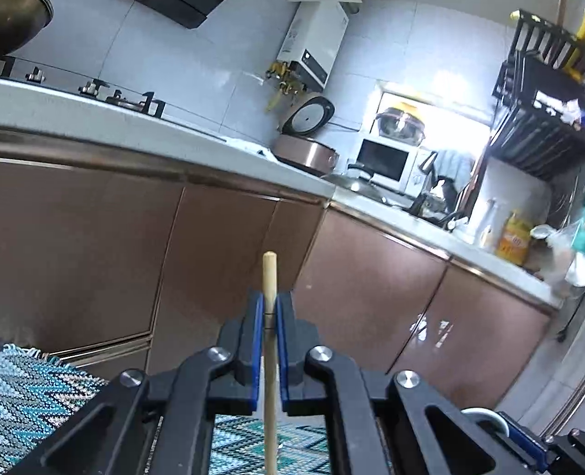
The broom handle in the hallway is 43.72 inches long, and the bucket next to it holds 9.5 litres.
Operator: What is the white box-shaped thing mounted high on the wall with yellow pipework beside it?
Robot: It looks like a gas water heater or boiler.
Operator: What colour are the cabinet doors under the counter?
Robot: Brown
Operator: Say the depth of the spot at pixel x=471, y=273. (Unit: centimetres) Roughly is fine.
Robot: 73 cm
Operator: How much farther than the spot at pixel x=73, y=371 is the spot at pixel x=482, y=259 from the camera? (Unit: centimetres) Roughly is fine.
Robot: 45 cm
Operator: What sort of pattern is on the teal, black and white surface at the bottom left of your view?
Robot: Zigzag pattern
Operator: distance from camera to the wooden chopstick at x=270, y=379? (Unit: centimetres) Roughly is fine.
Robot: 11 cm
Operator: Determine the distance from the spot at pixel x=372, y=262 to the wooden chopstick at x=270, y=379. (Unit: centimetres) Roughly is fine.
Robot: 81 cm
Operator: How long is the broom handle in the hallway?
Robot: The broom handle in the hallway is 43.72 inches long.
